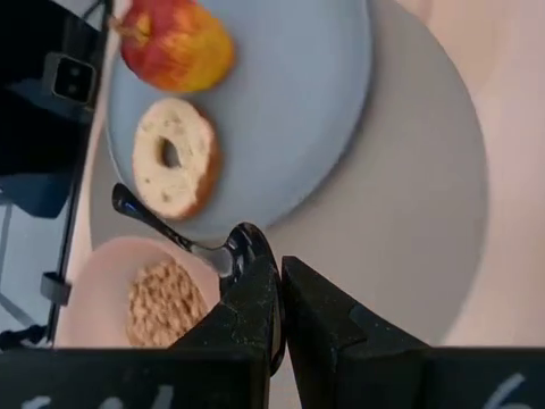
How far back from the lens is the spot at pixel <196, 81>? Tell me briefly.
The depth is 28.7 centimeters.
At what distance from the camera does the spot at pixel <395, 257> appear? Tell me briefly.
It's roughly 25.6 centimeters from the lens.
What's the as-the-crow-flies distance from the spot at pixel <94, 56> to the spot at pixel <395, 257>? Tell me briefly.
About 38.6 centimeters apart.
Please report the distance between the lens and the spot at pixel <428, 118>. Tell me briefly.
It's roughly 25.0 centimeters from the lens.
